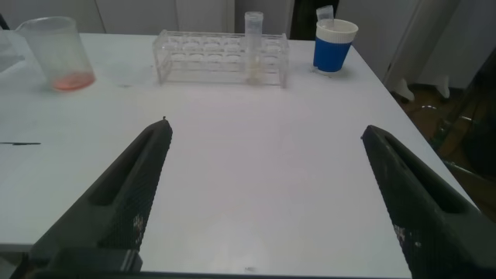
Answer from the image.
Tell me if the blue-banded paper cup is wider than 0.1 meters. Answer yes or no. no
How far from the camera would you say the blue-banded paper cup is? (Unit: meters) 0.459 meters
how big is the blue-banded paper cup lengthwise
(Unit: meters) 0.103 meters
